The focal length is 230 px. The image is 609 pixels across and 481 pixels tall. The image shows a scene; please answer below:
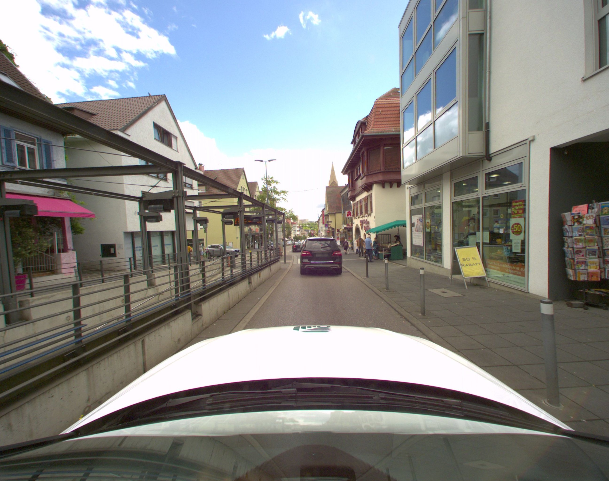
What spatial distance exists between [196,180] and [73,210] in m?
10.4

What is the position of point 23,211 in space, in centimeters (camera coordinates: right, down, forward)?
(-463, -43, 370)

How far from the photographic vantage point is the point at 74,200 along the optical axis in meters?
11.3

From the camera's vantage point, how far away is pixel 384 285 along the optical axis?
7292 mm

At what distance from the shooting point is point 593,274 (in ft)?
13.6

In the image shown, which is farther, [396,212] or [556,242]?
[396,212]

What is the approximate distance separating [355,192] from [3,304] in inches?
908

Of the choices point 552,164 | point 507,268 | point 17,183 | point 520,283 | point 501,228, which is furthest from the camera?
point 507,268

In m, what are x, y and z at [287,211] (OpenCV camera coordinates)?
(-2.00, -2.64, 21.66)

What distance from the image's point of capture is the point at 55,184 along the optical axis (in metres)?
4.49

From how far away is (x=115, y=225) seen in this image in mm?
14295

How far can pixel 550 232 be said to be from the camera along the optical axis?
4666 millimetres

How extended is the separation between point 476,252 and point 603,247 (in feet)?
7.80

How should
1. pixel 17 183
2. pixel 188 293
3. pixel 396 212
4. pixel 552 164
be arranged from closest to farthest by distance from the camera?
pixel 188 293 < pixel 17 183 < pixel 552 164 < pixel 396 212

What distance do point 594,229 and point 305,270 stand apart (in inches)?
326

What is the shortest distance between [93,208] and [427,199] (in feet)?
62.6

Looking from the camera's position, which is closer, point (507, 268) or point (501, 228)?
point (501, 228)

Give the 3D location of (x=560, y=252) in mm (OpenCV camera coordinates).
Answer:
(5146, 263, 4667)

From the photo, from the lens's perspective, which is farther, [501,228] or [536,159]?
[501,228]

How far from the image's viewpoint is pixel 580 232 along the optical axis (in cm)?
422

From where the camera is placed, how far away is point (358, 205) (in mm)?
23492

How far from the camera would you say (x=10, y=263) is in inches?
342

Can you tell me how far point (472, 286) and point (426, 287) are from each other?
3.71 ft
